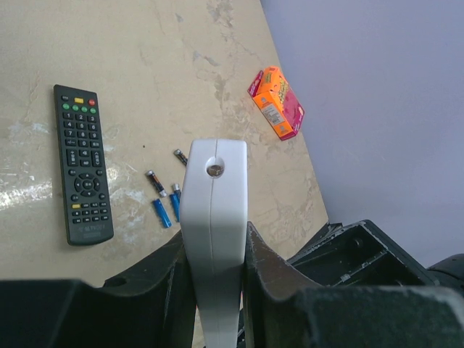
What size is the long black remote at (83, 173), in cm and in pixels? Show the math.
True size: about 18.3 cm
Endpoints: (75, 88), (91, 244)
Size in the image = sqrt((91 - 75)^2 + (244 - 88)^2) = 157 px
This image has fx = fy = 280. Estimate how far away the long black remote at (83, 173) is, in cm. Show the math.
Depth = focal length * true size / size in the image = 280 * 18.3 / 157 = 32.6 cm
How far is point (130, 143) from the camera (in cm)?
38.7
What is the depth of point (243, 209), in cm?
8.2
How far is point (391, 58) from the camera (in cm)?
65.1
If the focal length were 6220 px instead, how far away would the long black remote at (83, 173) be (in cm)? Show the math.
Depth = focal length * true size / size in the image = 6220 * 18.3 / 157 = 725.0 cm
